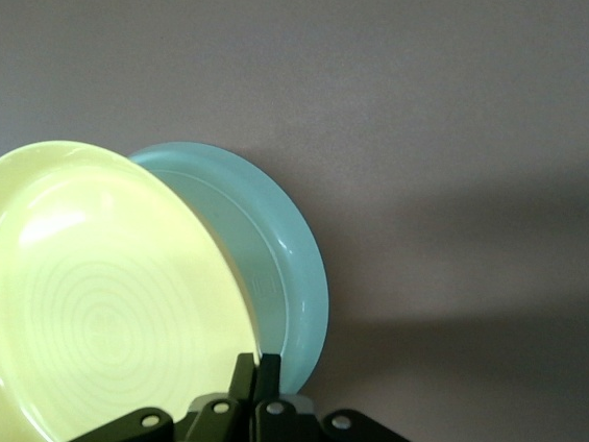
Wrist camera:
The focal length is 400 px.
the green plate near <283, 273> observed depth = 21.2 cm
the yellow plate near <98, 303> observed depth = 19.4 cm
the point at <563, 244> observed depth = 17.8 cm
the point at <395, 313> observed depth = 20.5 cm
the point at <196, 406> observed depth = 12.2 cm
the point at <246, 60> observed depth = 21.3 cm
